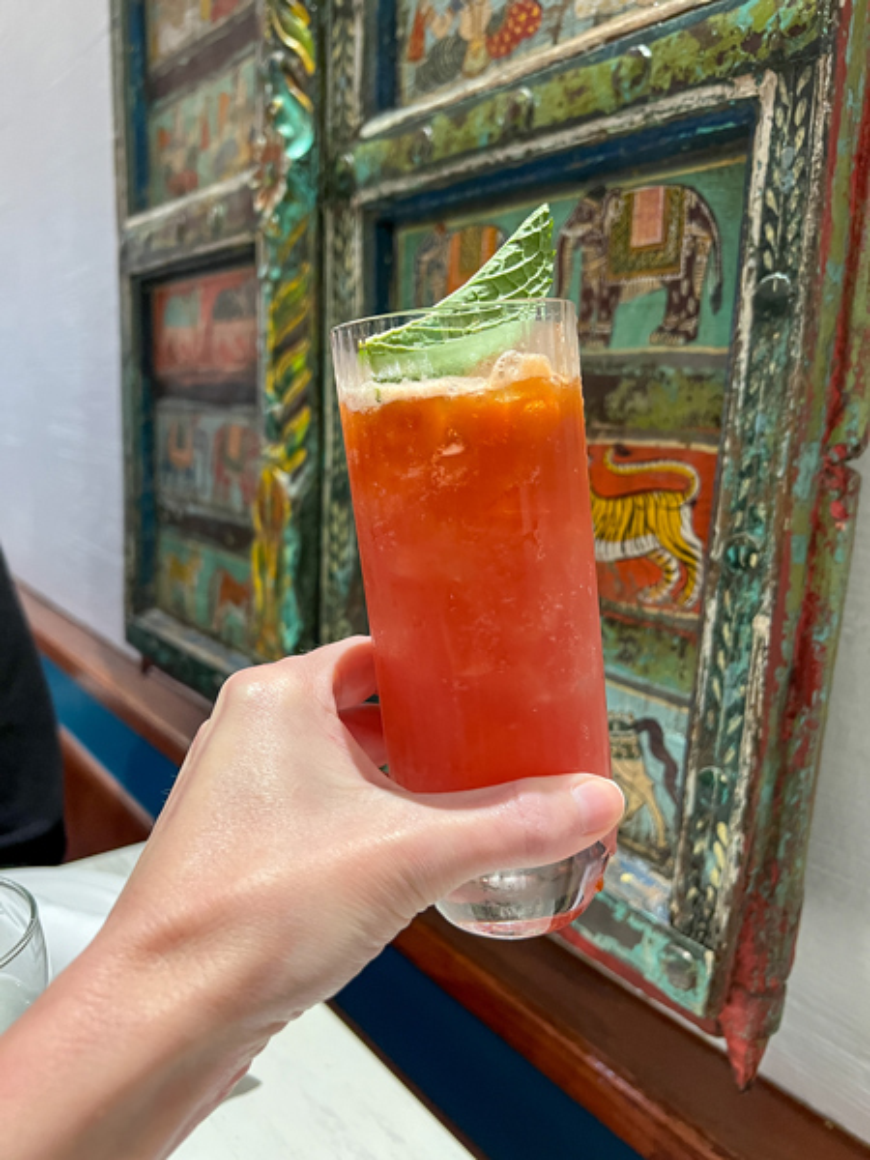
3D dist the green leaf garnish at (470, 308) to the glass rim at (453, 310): 0.4 cm
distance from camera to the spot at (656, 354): 36.5 cm
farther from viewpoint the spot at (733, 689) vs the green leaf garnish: the spot at (733, 689)
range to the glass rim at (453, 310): 26.0 cm
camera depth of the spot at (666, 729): 37.2 cm
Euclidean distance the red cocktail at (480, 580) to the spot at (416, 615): 2.2 cm
